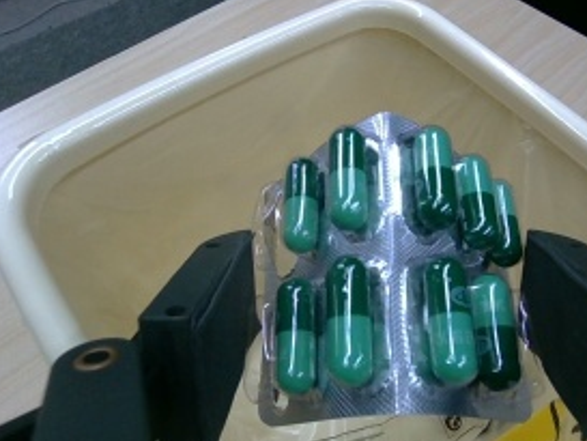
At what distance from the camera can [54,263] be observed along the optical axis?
128 millimetres

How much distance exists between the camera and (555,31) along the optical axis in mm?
404

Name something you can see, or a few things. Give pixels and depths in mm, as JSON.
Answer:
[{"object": "blister pack", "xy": [392, 287], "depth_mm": 85}, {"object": "bin", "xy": [59, 177], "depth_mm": 138}]

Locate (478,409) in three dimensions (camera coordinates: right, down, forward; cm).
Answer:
(3.2, 3.3, 7.6)

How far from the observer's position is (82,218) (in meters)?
0.153

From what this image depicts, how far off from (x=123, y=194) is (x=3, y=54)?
153.0 centimetres

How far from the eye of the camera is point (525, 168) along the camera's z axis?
0.537 feet

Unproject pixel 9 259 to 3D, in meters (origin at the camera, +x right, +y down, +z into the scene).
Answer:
(-0.065, 0.009, 0.116)

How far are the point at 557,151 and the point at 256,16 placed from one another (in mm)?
330

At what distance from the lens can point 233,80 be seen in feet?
0.521

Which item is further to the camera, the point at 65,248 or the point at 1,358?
the point at 1,358

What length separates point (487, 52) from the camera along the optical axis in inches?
6.14

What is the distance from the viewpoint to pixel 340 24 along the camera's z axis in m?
0.169

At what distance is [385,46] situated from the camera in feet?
0.589

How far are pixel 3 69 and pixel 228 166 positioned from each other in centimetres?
146.9

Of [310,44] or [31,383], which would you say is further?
[31,383]

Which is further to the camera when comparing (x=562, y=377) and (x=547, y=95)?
(x=547, y=95)

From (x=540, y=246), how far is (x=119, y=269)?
145 millimetres
